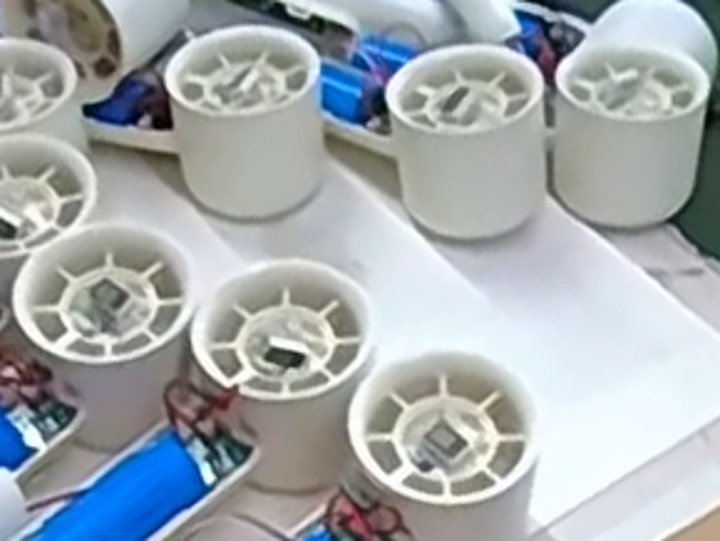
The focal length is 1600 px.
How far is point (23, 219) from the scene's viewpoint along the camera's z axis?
0.54m

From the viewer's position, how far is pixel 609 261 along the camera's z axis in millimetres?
607

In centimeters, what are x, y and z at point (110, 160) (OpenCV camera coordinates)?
(-9.8, -4.4, 63.0)

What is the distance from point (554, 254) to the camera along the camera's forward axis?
61.0 cm

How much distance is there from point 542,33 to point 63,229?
0.23 m

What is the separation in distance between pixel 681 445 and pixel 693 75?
0.15 metres

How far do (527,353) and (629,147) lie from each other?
0.09 metres

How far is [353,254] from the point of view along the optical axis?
1.992 feet

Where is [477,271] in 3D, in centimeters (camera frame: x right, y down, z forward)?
(4.5, 0.0, 60.8)

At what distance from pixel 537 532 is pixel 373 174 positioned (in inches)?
7.06

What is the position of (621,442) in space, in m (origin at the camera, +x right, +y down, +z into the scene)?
(0.090, 0.059, 0.545)

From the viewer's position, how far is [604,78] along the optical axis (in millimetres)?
613

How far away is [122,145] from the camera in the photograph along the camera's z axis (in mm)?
623

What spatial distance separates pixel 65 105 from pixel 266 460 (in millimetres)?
171

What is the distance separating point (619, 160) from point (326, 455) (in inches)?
7.26

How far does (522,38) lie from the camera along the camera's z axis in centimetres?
65.3

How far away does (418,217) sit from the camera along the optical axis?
617mm

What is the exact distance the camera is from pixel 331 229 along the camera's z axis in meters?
0.62
